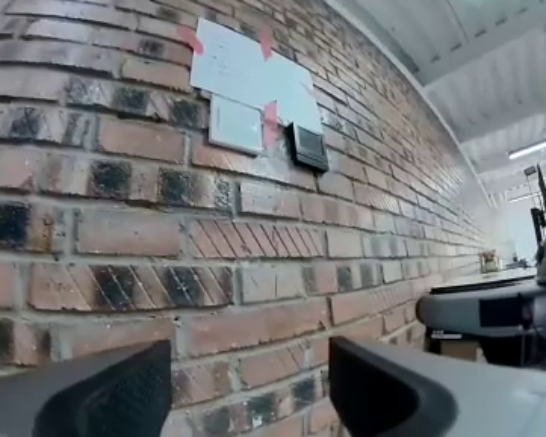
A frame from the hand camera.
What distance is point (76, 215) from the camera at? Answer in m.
I'd say 0.190 m.
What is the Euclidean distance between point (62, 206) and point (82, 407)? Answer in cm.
~24.0 cm
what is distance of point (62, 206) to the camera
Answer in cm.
It's about 18.2 cm away.
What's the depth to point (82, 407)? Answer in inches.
Approximately 1.2 in.
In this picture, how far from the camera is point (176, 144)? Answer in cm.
About 27.9 cm.
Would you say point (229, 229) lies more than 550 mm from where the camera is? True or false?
false
